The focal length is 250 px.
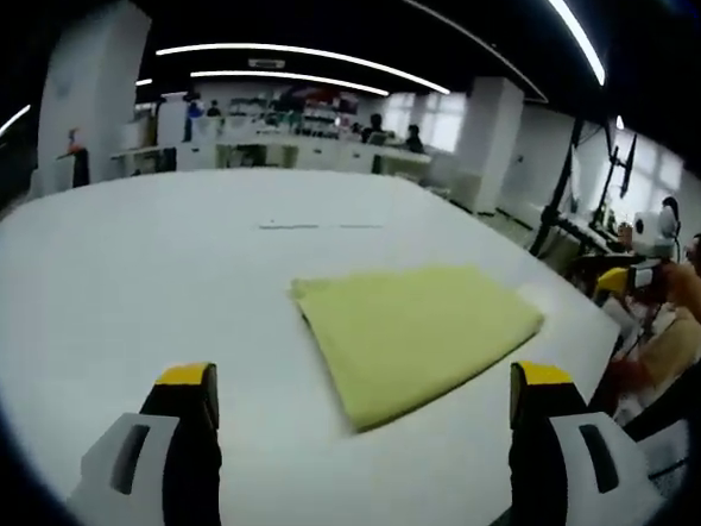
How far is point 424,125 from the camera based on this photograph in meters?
5.390

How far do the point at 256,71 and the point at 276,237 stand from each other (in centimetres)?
686.3

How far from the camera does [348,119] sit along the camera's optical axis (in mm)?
5302

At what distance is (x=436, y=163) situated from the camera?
91.28 inches

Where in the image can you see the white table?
(127, 289)

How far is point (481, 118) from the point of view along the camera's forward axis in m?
3.567

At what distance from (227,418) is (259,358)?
3.06 inches

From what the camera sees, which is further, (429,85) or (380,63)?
(429,85)

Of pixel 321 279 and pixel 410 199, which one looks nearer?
pixel 321 279

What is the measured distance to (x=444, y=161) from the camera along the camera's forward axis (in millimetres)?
2300

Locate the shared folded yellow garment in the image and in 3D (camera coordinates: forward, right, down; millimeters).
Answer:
[417,331], at (312, 87, 89)

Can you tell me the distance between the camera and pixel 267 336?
269mm

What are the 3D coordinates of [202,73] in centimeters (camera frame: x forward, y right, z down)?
(426.4, -390.2, -483.3)

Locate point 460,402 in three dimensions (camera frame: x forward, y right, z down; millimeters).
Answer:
(222, 116, 150)

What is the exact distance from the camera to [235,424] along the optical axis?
0.171 meters

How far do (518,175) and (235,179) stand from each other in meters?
5.200

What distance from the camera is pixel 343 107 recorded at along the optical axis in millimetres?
4955

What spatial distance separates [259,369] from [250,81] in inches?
287.15

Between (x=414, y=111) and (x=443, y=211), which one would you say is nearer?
(x=443, y=211)
